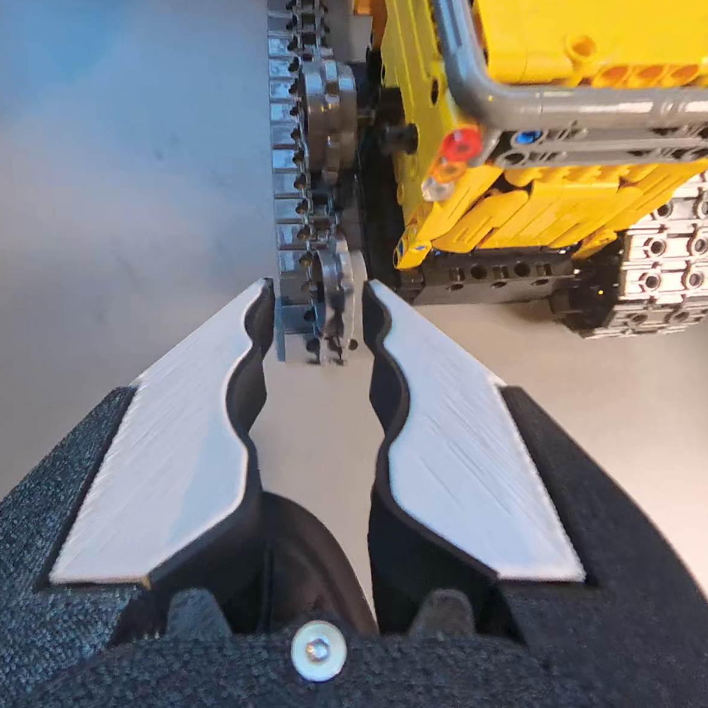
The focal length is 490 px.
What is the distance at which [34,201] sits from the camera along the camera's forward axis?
0.193 meters

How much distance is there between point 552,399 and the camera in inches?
8.16

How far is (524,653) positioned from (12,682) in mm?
55

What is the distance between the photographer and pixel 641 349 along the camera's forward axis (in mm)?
218

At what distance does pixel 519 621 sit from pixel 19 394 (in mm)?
185

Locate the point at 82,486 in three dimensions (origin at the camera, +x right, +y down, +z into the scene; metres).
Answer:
(-0.041, 0.020, 0.072)

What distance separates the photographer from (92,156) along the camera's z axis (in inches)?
7.90

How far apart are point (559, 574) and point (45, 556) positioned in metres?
0.067

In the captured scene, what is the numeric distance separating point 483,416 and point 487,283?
9.8 cm

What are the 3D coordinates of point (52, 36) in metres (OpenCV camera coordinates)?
(-0.139, -0.146, 0.210)

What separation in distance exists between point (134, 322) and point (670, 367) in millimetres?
224

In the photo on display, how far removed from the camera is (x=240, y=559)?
2.86 inches

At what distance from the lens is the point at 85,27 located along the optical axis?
214 mm

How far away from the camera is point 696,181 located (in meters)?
0.165

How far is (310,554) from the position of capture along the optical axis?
0.541ft

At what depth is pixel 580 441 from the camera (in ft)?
0.673

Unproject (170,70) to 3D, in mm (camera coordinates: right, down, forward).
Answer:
(-85, -131, 215)
